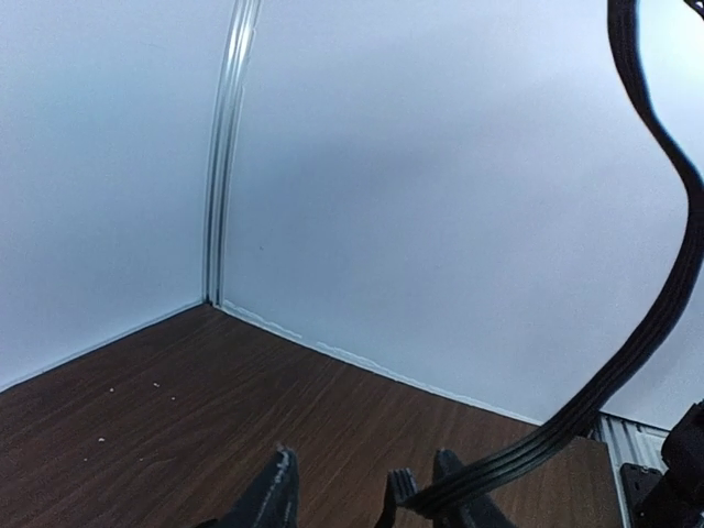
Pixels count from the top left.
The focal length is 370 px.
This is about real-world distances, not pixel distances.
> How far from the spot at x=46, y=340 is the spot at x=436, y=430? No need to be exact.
53 cm
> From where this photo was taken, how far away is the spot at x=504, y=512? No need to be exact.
30 cm
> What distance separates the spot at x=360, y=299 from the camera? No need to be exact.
57 cm
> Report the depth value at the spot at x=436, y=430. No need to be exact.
42 cm
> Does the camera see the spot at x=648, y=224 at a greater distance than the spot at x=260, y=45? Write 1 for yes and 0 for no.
0
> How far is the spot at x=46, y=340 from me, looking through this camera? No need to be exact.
38 cm
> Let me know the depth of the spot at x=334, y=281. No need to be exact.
58 cm
